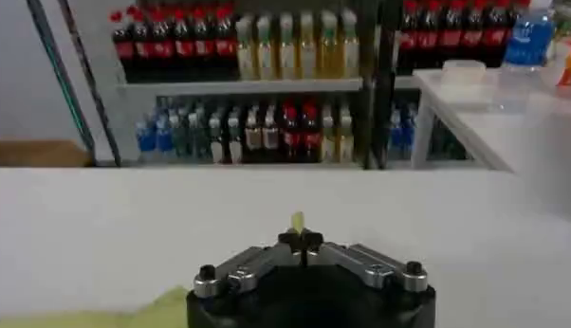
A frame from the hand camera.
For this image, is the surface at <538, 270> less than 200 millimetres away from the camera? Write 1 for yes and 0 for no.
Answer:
0
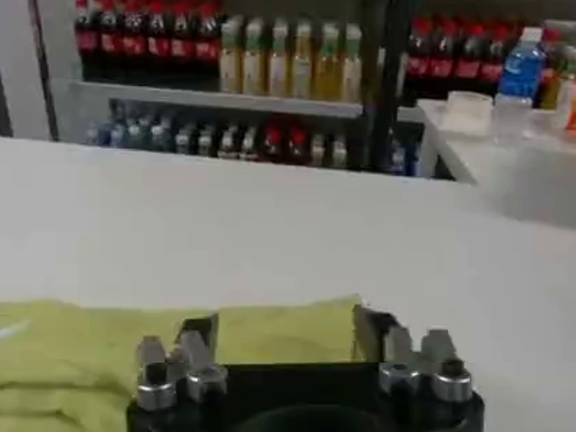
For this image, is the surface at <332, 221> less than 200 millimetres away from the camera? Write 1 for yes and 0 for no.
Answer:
0
